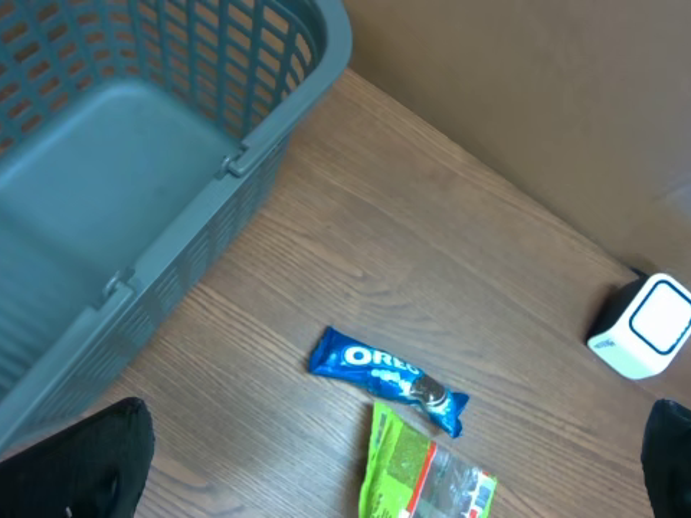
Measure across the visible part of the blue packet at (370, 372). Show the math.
Actual span ≈ 17.7 cm
Endpoints: (317, 348), (460, 413)
Span in pixels = √((460 - 317)² + (413 - 348)²) = 157 px
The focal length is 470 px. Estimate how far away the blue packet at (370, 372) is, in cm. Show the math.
Distance from the camera = focal length × actual span / span in pixels = 470 × 17.7 / 157 = 53.0 cm
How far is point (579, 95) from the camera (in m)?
0.546
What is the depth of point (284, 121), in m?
0.304
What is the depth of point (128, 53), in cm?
51.3
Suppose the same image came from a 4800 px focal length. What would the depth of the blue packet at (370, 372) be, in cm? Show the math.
Distance from the camera = focal length × actual span / span in pixels = 4800 × 17.7 / 157 = 541.1 cm
